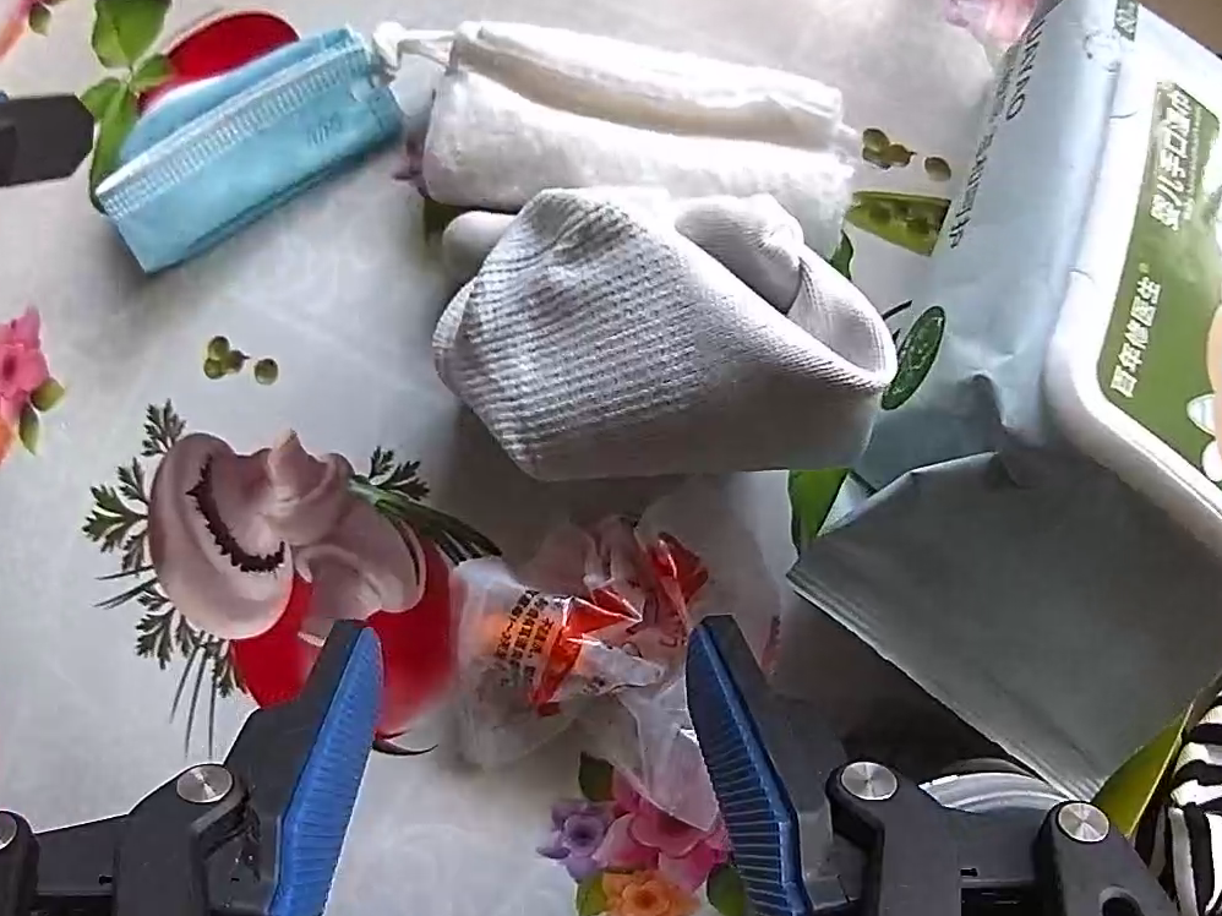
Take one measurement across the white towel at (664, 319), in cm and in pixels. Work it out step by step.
Actual size ≈ 5.4 cm
Endpoints: (664, 196), (664, 474)
Apparent size = 474 - 196 = 278 px
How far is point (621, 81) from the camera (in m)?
0.161
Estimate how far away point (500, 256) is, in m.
0.146
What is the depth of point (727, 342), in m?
0.123
